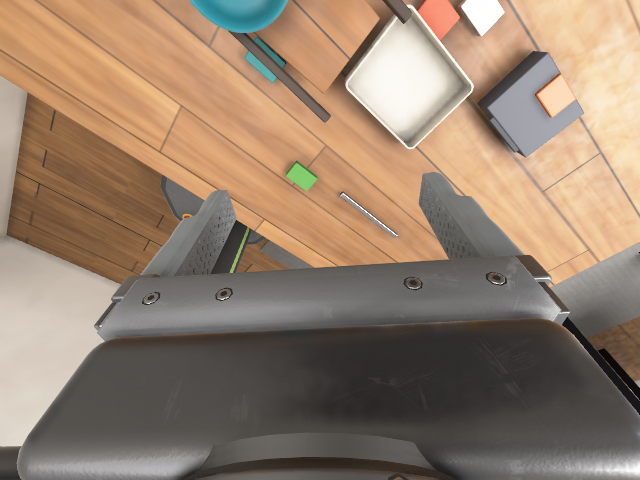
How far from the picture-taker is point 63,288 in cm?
158.8

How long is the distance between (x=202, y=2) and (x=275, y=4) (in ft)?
0.242

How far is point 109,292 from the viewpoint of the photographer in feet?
5.682

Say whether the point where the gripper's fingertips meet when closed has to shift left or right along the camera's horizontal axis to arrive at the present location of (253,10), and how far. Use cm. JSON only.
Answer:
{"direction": "left", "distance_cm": 7.6}

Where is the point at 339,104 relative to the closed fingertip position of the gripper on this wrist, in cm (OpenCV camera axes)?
(2.9, -19.2, 27.8)

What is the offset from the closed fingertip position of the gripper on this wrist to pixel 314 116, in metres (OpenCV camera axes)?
(-0.012, -0.178, 0.289)

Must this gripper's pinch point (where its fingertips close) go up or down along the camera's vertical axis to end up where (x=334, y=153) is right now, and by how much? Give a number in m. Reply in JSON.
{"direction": "up", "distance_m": 0.129}

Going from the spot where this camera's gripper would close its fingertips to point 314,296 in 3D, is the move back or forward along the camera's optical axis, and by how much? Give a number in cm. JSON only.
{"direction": "back", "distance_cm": 9.1}

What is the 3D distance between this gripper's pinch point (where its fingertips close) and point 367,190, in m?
0.386

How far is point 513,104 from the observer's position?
0.405 meters

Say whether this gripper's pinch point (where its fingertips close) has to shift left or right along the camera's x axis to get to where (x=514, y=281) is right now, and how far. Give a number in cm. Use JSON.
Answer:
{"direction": "right", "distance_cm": 4.6}

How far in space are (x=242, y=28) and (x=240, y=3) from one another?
0.038 metres

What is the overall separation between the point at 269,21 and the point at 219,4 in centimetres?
6.0

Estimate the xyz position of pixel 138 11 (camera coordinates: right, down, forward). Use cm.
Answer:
(-24.8, -31.2, 37.4)

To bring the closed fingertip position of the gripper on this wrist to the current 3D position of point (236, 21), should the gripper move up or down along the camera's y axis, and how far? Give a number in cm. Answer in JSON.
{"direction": "up", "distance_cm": 21.1}

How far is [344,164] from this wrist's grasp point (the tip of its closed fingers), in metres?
0.359

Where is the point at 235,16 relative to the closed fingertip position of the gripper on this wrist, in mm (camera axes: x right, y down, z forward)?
(-95, -219, 138)

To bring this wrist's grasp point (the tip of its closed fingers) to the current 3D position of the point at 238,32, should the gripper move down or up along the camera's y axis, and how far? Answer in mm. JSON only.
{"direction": "up", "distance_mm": 195}

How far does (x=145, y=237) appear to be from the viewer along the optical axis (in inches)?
61.68

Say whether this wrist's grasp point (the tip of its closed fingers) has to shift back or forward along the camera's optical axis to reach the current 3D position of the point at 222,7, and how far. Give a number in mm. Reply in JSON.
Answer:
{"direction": "forward", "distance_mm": 134}
